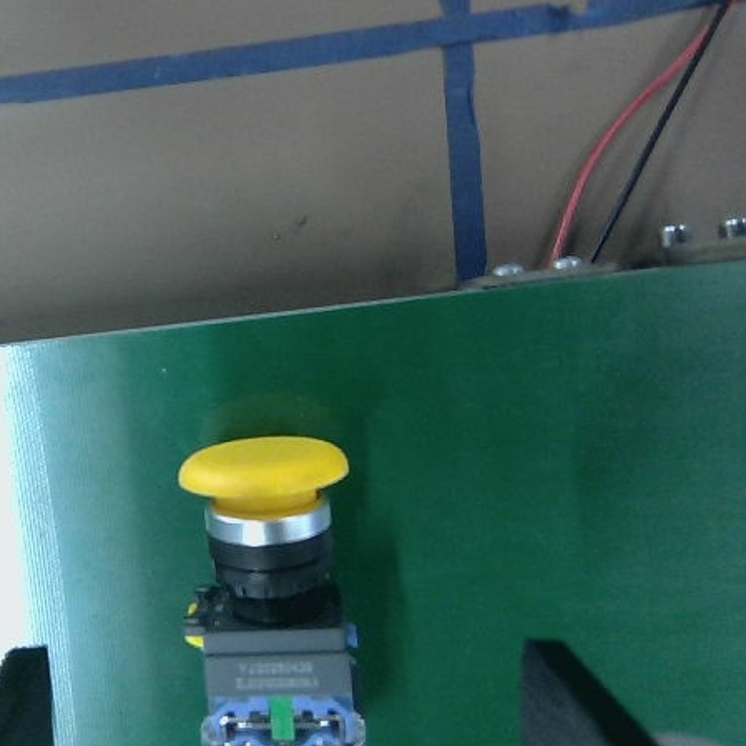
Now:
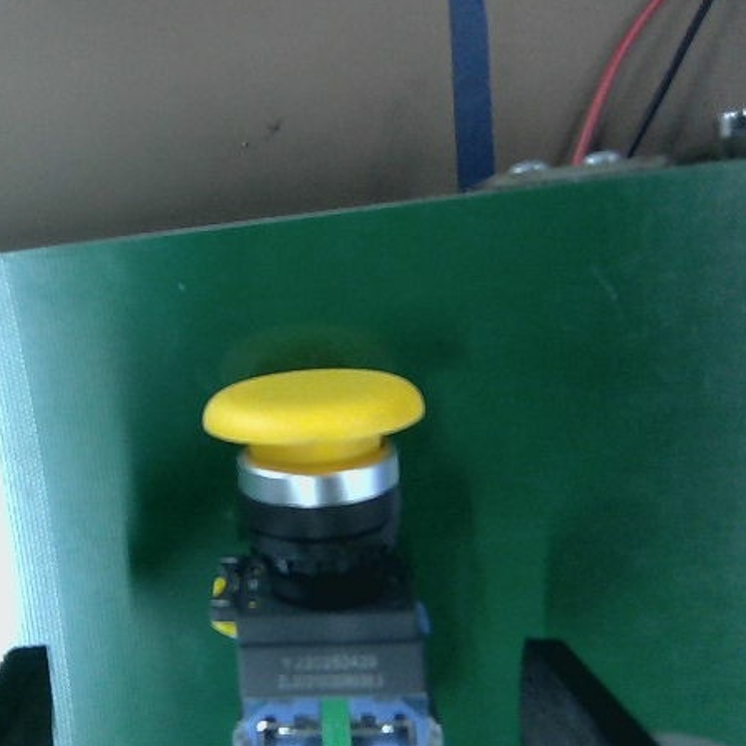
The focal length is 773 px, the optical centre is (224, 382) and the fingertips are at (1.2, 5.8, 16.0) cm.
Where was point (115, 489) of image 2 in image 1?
[111, 530]
